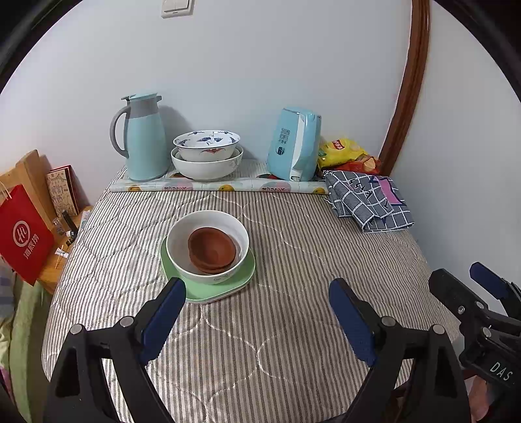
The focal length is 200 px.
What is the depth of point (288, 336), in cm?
26.8
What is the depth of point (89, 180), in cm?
57.4
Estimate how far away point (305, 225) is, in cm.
44.4
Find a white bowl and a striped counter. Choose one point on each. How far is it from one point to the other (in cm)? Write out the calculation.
White bowl: pixel (181, 250), depth ~ 28.7 cm
Striped counter: pixel (260, 325), depth ~ 27.6 cm
Offset across the image ~ 16.5 cm
Depth offset = 28.7 - 27.6 = 1.1 cm
Straight-line distance = sqrt(offset across the image**2 + depth offset**2) = sqrt(16.5**2 + 1.1**2) = 16.5 cm
